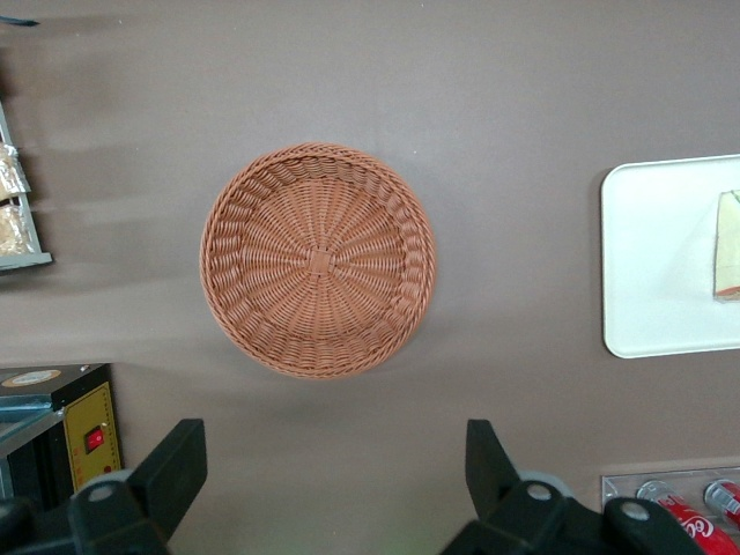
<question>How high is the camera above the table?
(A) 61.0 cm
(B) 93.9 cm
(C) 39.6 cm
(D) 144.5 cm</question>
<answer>(A)</answer>
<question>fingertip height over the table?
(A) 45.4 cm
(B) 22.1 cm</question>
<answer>(A)</answer>
